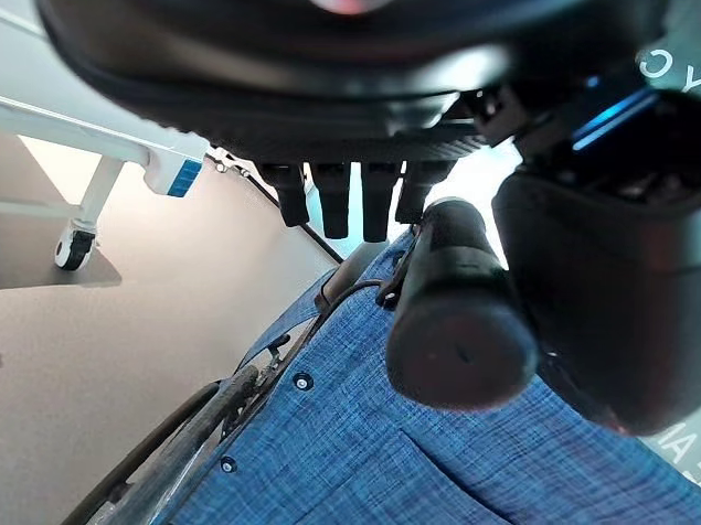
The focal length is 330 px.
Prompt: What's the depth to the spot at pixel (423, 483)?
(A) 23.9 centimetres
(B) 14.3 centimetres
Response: (A) 23.9 centimetres

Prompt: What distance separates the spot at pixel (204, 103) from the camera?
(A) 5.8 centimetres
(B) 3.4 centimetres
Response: (A) 5.8 centimetres

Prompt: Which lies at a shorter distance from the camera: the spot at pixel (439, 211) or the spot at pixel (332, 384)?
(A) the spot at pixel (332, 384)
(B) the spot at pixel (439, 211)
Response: (B) the spot at pixel (439, 211)

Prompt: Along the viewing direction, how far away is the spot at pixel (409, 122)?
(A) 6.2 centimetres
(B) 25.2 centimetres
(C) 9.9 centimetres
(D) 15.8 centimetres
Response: (A) 6.2 centimetres

